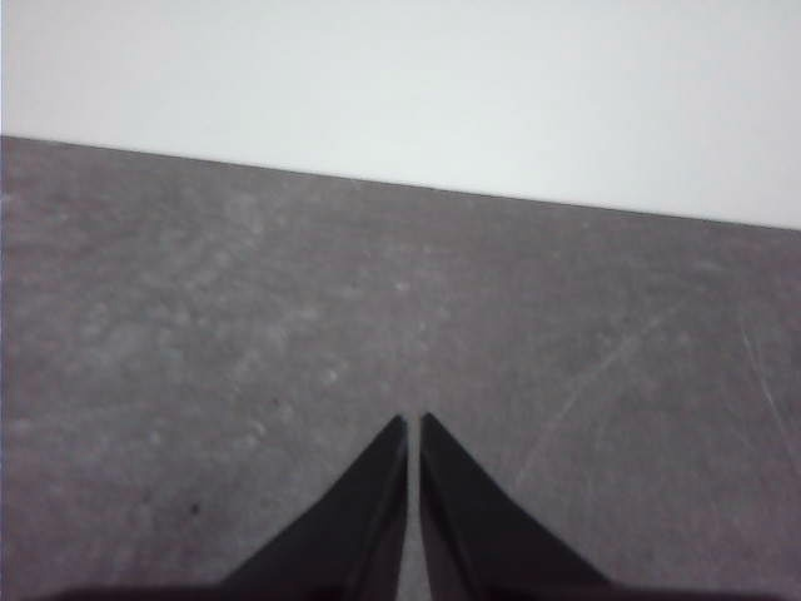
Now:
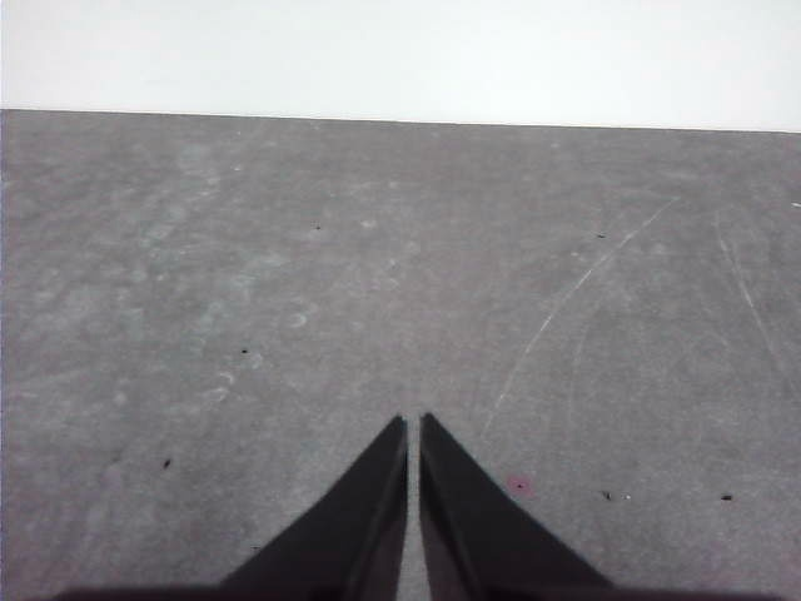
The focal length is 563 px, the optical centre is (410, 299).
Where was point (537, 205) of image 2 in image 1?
[565, 283]
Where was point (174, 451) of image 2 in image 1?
[203, 497]
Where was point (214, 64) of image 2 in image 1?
[268, 121]
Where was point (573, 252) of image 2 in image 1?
[599, 333]
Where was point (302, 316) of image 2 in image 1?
[333, 372]
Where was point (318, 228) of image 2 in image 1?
[353, 286]
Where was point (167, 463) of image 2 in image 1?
[195, 509]
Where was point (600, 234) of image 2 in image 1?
[625, 318]
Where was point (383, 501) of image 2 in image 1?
on the gripper
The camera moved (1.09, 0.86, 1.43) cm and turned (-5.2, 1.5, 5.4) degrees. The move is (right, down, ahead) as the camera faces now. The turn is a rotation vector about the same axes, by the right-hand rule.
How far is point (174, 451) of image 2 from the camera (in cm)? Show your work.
Match in image 1: (203, 497)
Lens distortion: small
With the camera's turn undone = (203, 497) rotated by (5.2, -1.5, -5.4) degrees = (209, 462)
Parallax in x = 209 - 174 = 35 px
Pixels from centre = 209 - 410 = -201 px
Depth = (focal length × move right - pixels from centre × move ahead) / parallax = (563 × 1.09 - (-201) × 1.43) / 35 = (613.67 - (-287.43)) / 35 = 901.1 / 35 = 25.7 cm
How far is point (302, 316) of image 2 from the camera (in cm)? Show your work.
Match in image 1: (333, 372)
Lens distortion: small
With the camera's turn undone = (333, 372) rotated by (5.2, -1.5, -5.4) degrees = (323, 328)
Parallax in x = 323 - 302 = 21 px
Pixels from centre = 323 - 410 = -87 px
Depth = (focal length × move right - pixels from centre × move ahead) / parallax = (563 × 1.09 - (-87) × 1.43) / 21 = (613.67 - (-124.41)) / 21 = 738.08 / 21 = 35.1 cm
